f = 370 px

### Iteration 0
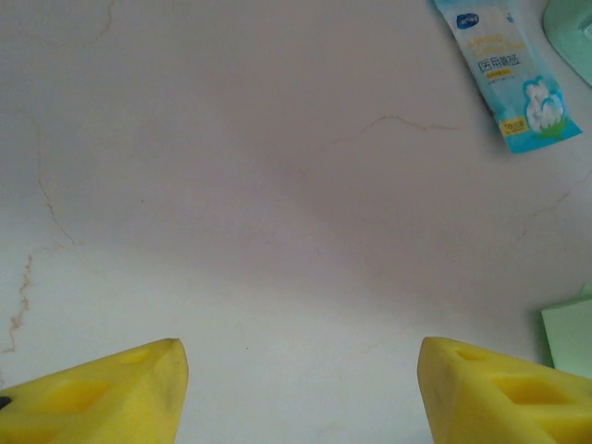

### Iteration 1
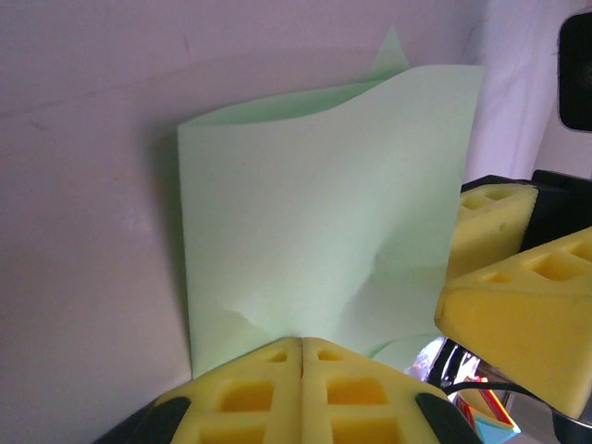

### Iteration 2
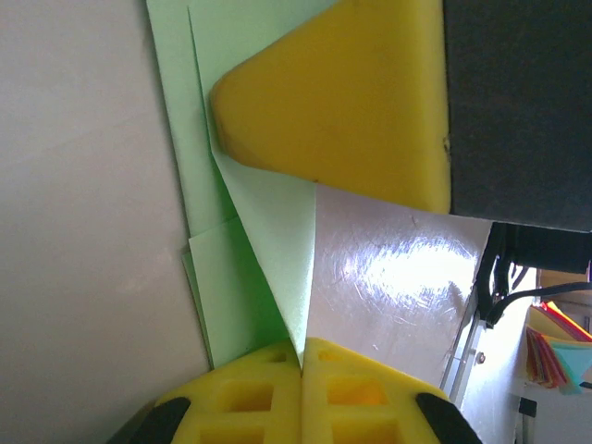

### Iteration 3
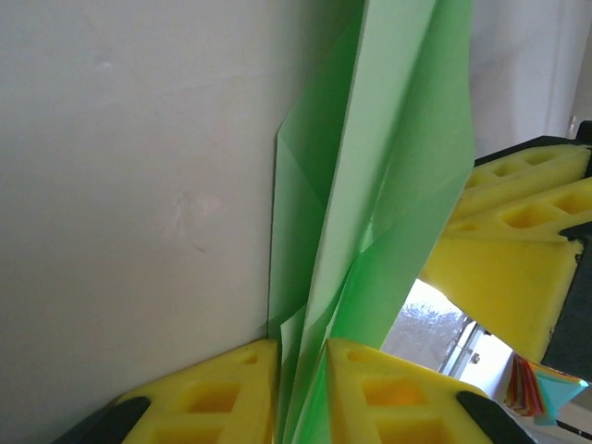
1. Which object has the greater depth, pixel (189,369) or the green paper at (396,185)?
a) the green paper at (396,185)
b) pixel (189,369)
a)
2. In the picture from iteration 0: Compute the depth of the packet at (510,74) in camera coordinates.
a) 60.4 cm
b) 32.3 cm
b)
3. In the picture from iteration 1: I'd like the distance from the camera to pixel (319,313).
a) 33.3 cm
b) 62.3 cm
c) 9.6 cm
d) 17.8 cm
c)
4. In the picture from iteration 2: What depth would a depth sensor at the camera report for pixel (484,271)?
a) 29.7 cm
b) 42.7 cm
a)
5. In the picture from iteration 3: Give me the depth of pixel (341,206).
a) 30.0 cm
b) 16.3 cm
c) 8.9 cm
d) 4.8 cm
c)
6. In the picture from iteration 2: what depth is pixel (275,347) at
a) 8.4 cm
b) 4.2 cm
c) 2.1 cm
a)
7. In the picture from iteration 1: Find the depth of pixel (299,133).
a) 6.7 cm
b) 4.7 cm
a)
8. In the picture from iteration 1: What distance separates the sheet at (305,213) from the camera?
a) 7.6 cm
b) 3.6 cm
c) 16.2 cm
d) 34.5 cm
a)
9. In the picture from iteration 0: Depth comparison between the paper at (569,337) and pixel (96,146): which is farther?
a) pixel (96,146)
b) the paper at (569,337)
b)
